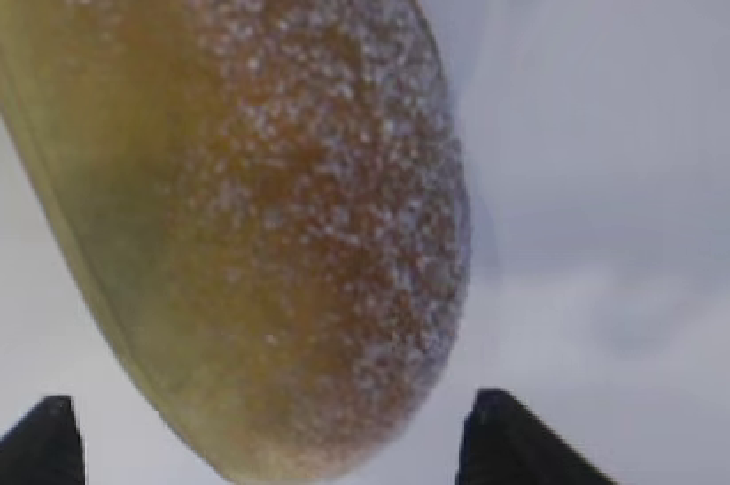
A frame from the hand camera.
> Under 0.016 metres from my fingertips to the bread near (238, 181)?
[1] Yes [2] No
2
